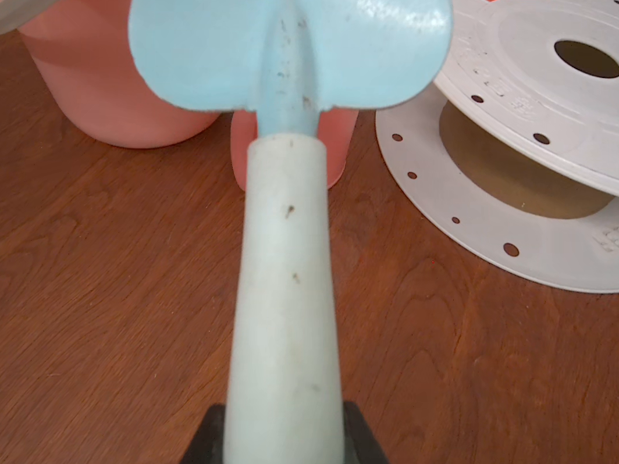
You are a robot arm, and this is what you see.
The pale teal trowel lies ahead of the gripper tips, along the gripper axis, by 5cm.
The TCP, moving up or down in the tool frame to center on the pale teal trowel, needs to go 8cm up.
